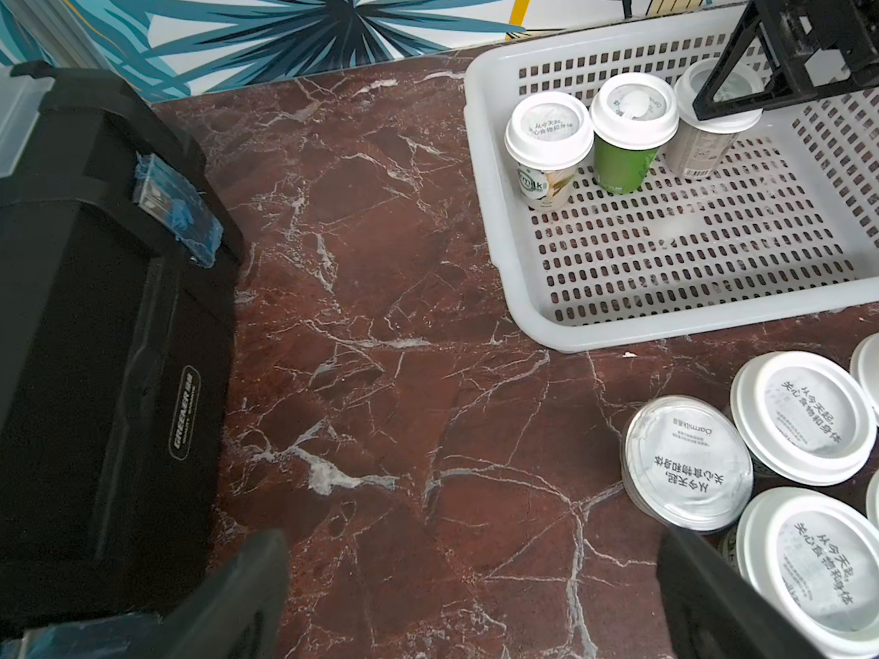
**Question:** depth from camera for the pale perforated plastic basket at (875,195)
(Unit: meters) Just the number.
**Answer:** 0.368

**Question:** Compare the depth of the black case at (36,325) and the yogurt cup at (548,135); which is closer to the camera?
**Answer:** black case

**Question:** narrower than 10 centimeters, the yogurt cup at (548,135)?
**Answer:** yep

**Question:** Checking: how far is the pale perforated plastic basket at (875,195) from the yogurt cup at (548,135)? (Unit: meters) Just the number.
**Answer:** 0.275

